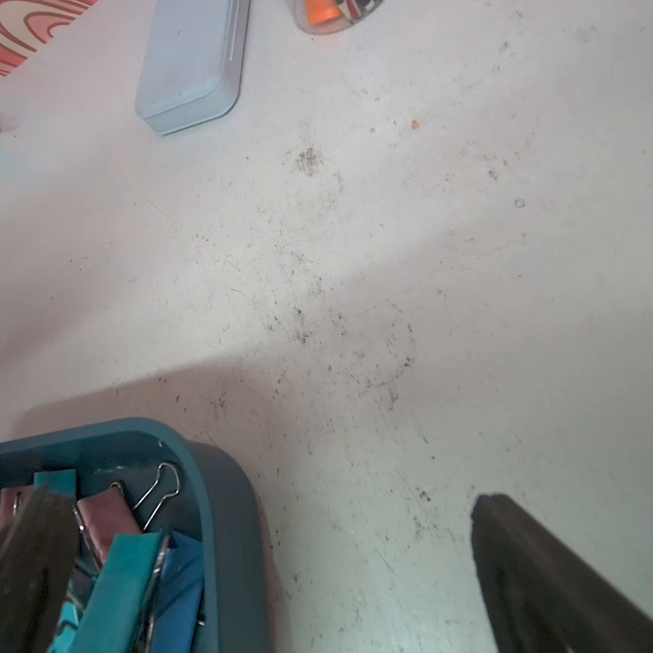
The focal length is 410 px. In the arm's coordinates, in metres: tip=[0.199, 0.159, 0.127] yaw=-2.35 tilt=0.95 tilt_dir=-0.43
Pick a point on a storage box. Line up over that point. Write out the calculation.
Storage box: at (221, 516)
Where the gripper would land: (392, 496)
Error right in the picture ≈ -0.062 m
Error up in the picture ≈ -0.007 m
Picture right, in the arm's axes = (cos(yaw), sin(yaw)) = (cos(-2.35), sin(-2.35)) = (-0.703, -0.711)
Picture up, in the arm's axes = (-sin(yaw), cos(yaw)) = (0.711, -0.703)
Move = error right × picture right + error up × picture up = -0.062 × (-0.703, -0.711) + (-0.007) × (0.711, -0.703) = (0.039, 0.049) m
Target = tip + move = (0.199, 0.159) + (0.039, 0.049) = (0.238, 0.208) m
Distance to move = √(0.039² + 0.049²) = 0.063 m
Lined up already (within 0.02 m)? 0.063 ≥ 0.02, so no
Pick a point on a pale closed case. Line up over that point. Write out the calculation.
Pale closed case: at (196, 33)
Where the gripper would land: (392, 496)
Error right in the picture ≈ -0.120 m
Error up in the picture ≈ 0.320 m
Picture right, in the arm's axes = (cos(yaw), sin(yaw)) = (cos(-2.35), sin(-2.35)) = (-0.703, -0.711)
Picture up, in the arm's axes = (-sin(yaw), cos(yaw)) = (0.711, -0.703)
Move = error right × picture right + error up × picture up = -0.120 × (-0.703, -0.711) + 0.320 × (0.711, -0.703) = (0.312, -0.140) m
Target = tip + move = (0.199, 0.159) + (0.312, -0.140) = (0.511, 0.019) m
Distance to move = √(0.312² + (-0.140)²) = 0.342 m
Lined up already (within 0.02 m)? 0.342 ≥ 0.02, so no
